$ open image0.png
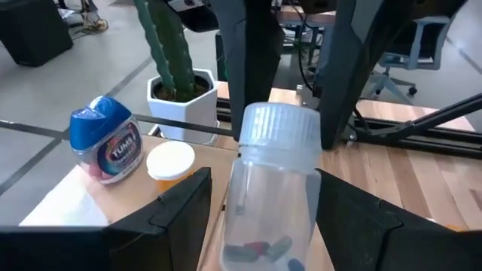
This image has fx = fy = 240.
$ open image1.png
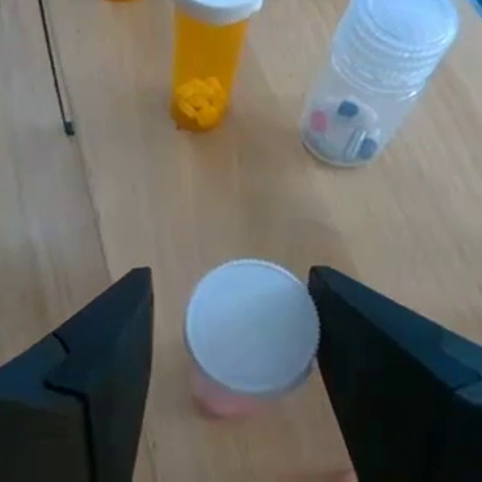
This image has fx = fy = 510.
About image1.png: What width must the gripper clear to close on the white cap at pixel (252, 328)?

approx. 2.5 cm

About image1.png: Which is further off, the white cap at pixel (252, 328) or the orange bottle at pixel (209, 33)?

the orange bottle

